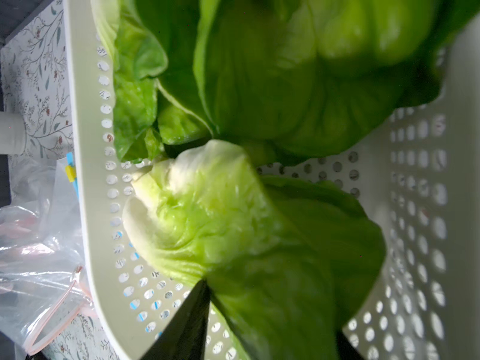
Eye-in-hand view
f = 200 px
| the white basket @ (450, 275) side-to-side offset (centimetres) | right: 7 |
